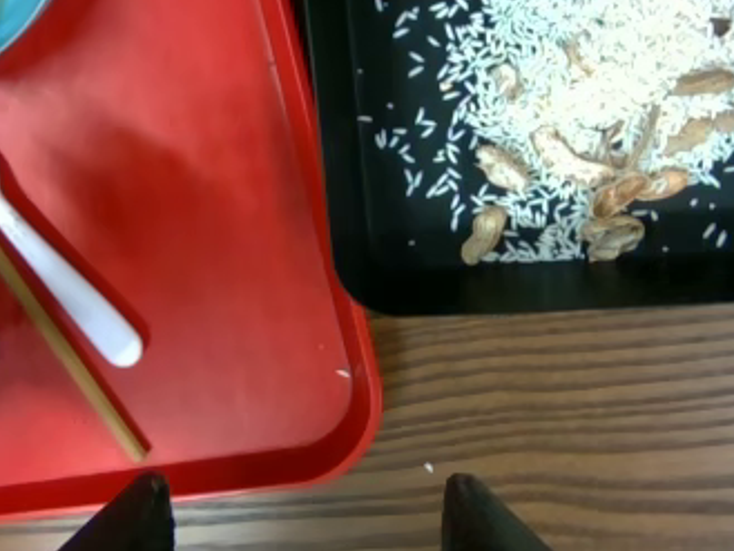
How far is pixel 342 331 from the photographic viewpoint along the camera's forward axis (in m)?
0.325

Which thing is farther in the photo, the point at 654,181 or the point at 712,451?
the point at 712,451

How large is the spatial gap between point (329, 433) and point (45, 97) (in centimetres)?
20.3

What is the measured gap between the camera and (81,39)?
1.010 ft

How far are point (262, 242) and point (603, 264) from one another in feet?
0.472

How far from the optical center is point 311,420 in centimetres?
34.1

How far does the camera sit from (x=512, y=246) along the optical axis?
0.307 m

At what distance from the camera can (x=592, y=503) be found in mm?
333

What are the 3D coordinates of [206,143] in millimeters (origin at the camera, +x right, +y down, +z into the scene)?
(-71, -58, 313)

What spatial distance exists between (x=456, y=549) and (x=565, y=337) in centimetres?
24.0

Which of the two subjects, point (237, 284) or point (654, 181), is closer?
point (654, 181)

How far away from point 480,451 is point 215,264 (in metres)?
0.146

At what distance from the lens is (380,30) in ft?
0.955

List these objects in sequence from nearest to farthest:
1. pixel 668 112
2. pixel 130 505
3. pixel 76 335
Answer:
1. pixel 130 505
2. pixel 668 112
3. pixel 76 335

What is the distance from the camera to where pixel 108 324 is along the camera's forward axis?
0.336m

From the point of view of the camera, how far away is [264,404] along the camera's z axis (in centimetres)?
34.2

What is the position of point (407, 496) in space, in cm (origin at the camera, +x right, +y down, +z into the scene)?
(1.8, 10.2, 34.4)

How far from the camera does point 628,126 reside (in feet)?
0.940

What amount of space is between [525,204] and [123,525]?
0.250 meters

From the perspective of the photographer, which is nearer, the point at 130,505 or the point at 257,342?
the point at 130,505

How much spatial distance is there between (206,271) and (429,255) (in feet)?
0.333

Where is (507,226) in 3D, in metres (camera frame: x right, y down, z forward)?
(0.057, -0.021, 0.305)

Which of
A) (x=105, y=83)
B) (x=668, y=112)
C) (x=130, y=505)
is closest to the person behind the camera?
(x=130, y=505)
